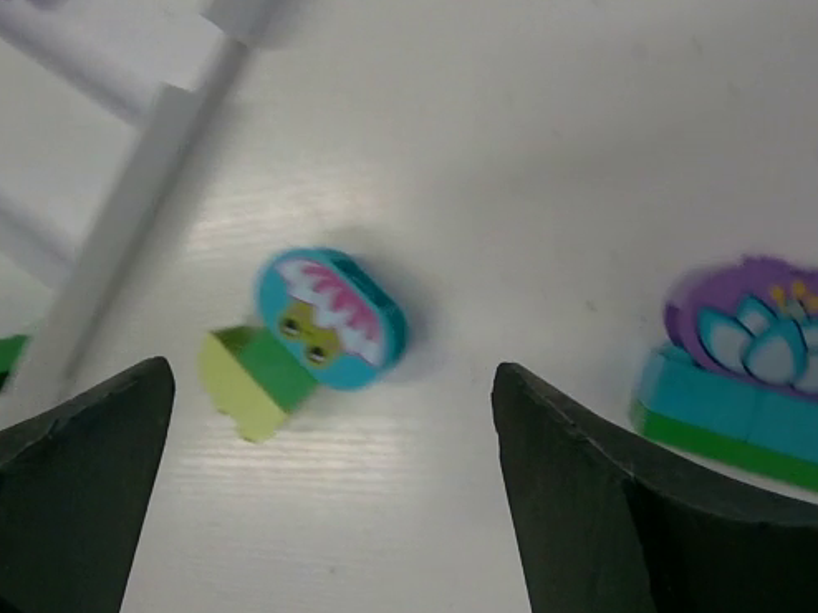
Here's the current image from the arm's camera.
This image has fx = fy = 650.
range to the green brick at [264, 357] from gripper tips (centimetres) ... 11.7
